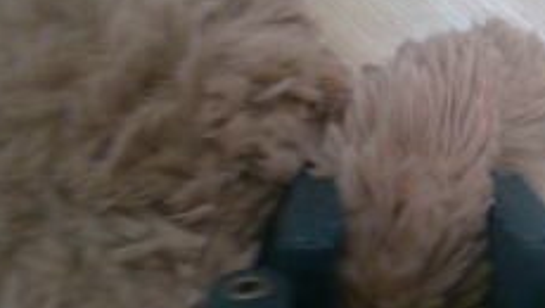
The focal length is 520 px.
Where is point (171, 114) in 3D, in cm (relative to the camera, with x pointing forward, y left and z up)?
(10.7, 1.9, 0.8)

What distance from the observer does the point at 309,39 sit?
12.1cm

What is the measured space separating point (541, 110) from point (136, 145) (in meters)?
0.09

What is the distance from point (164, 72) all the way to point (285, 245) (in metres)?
0.05

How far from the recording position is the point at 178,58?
11.4 centimetres

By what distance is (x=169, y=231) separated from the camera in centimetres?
10.0

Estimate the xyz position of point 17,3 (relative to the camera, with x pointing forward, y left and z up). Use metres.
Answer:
(0.133, 0.058, 0.035)

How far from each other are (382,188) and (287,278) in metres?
0.03

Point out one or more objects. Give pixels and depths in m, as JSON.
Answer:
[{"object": "furry limb", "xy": [441, 176], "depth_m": 0.089}]

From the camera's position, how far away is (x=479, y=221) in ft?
0.28

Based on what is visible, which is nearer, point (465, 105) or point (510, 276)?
point (510, 276)

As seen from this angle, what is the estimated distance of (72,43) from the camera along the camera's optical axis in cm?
12.2

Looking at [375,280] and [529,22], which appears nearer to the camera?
[375,280]

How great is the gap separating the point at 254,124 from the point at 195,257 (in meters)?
0.03

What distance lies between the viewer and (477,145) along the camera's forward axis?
3.64 inches

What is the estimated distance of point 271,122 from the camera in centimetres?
10.3

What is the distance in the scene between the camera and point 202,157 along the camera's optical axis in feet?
0.34

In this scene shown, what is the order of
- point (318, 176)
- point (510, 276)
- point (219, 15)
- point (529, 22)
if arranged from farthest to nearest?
1. point (529, 22)
2. point (219, 15)
3. point (318, 176)
4. point (510, 276)
